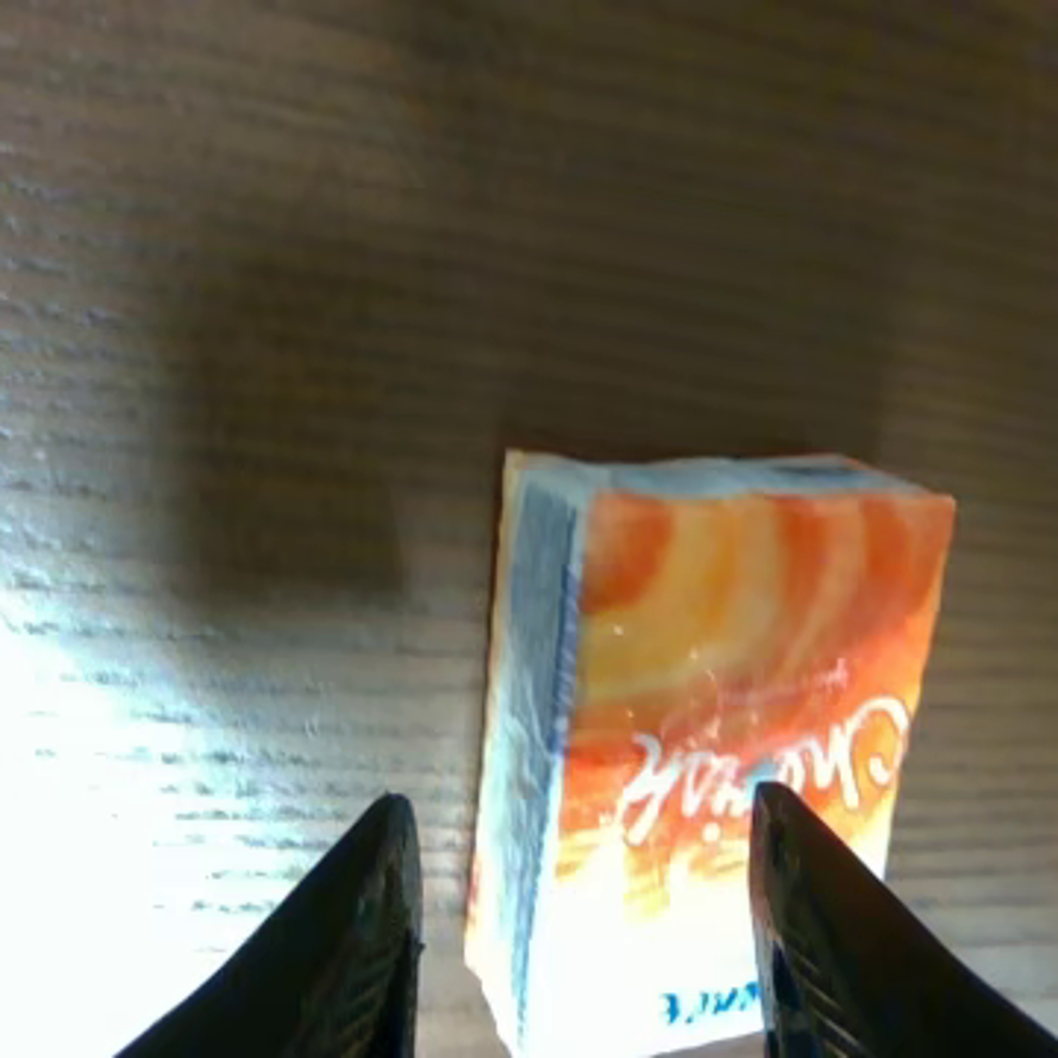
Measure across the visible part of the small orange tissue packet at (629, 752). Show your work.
True span: about 5.3 cm
Edges: (485, 741), (898, 773)
Span in pixels = sqrt((898 - 485)^2 + (773 - 741)^2) = 414 px
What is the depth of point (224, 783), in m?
0.120
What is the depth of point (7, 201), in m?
0.099
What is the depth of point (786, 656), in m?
0.110
